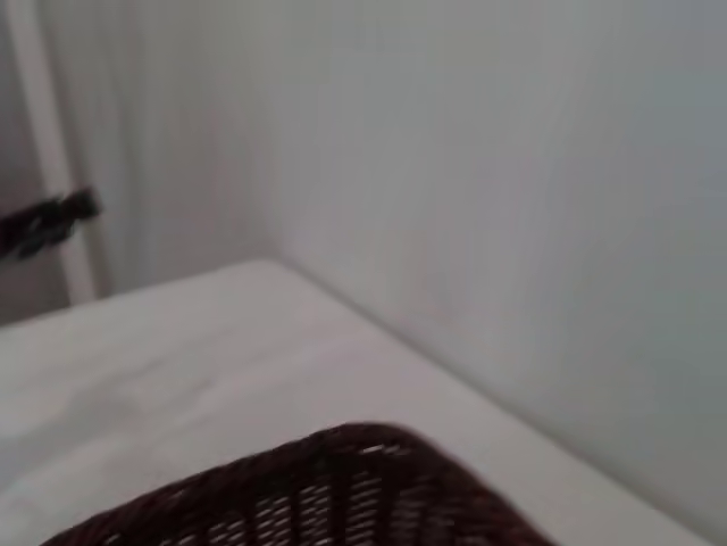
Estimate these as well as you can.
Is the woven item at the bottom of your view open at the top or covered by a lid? It is open at the top, with no lid visible.
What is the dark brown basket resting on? A white tabletop
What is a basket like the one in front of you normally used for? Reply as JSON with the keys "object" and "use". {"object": "basket", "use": "holding or carrying items"}
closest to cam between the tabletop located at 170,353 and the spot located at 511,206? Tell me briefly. I'd say the spot located at 511,206.
